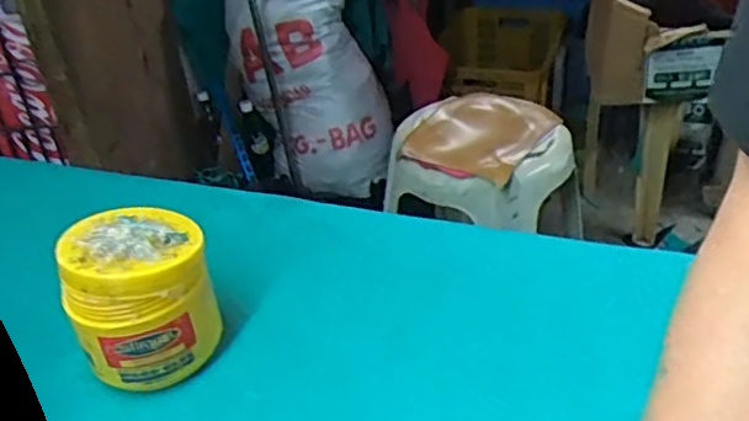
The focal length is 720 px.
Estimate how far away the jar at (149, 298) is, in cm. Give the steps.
Opposite edges: (138, 206), (138, 391)
Actual size ≈ 13.1 cm
Size in the image = 391 − 206 = 185 px
Depth = focal length × actual size ÷ size in the image = 720 × 13.1 ÷ 185 = 51.0 cm
